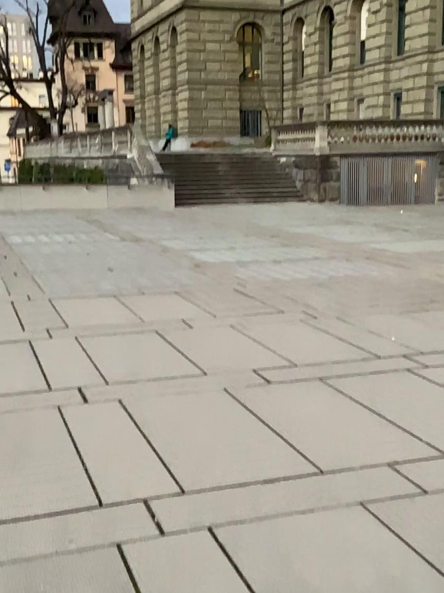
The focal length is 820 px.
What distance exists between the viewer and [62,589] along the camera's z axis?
3085 mm

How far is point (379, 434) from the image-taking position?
4870 mm

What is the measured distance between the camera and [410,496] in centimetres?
390

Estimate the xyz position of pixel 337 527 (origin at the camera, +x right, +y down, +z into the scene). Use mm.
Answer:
(505, 1014, 3572)

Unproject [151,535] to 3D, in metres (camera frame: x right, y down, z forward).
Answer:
(-0.30, 1.03, 3.54)

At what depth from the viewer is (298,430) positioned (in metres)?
4.92

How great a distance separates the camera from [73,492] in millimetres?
3965

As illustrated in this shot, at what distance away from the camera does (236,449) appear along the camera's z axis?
4587 millimetres

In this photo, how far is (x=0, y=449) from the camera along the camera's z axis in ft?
15.0

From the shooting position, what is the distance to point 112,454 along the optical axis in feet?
14.8

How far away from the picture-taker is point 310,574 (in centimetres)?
317
